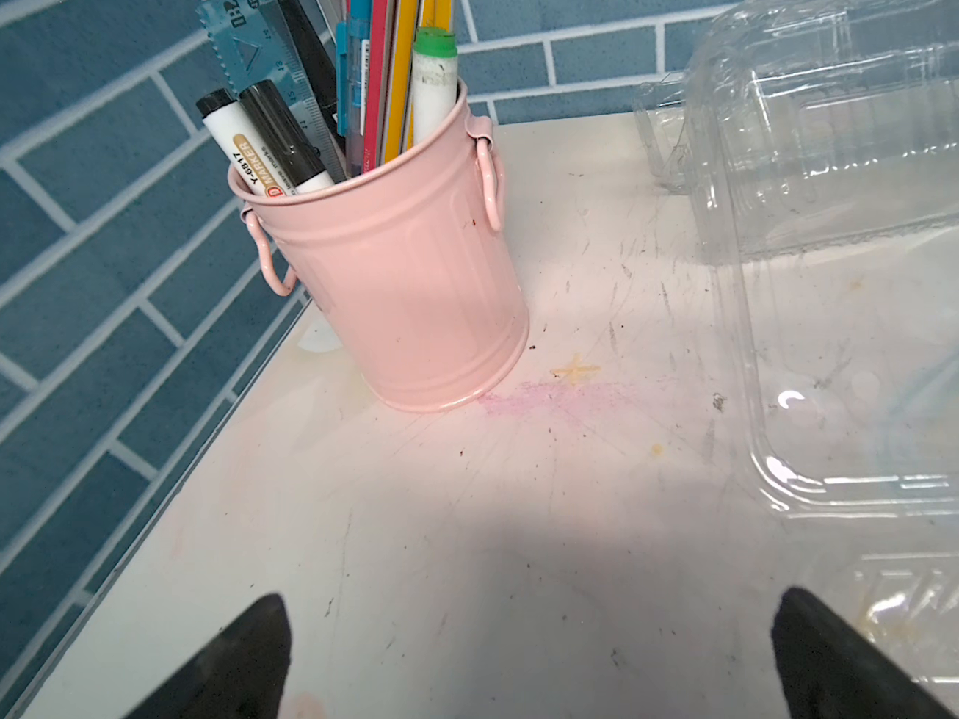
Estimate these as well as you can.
**Is the container at (393, 247) on the left or right of the gripper as seen in the photo? Format: JSON**
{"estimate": "left"}

**How far forward of the tool tip is the container at (393, 247), along the tool axis? Measure in centimeters. Format: JSON**
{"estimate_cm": 11}

